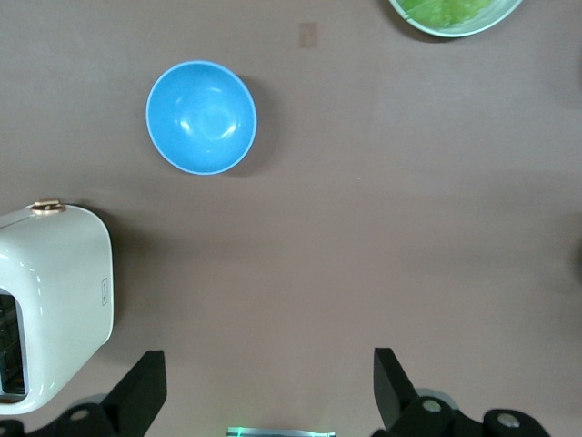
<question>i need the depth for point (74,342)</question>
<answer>Depth: 453 millimetres.</answer>
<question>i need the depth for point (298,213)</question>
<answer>Depth: 519 millimetres.</answer>
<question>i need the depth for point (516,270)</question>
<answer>Depth: 544 millimetres.</answer>
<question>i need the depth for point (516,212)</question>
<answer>Depth: 519 millimetres.</answer>
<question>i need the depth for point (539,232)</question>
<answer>Depth: 527 millimetres.</answer>
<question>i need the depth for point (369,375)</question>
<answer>Depth: 593 millimetres.</answer>
